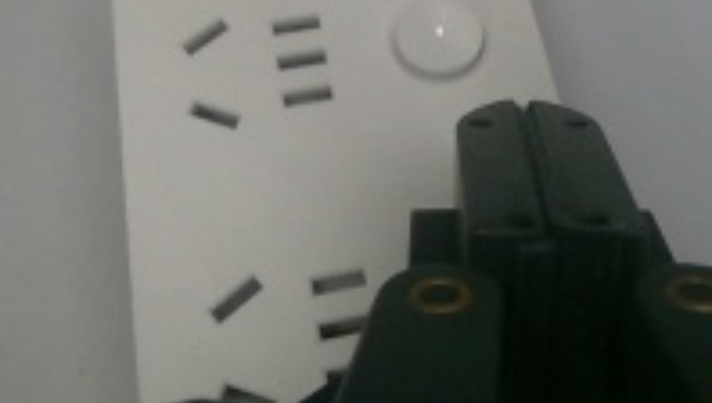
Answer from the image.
- round button (x, y): (x=440, y=34)
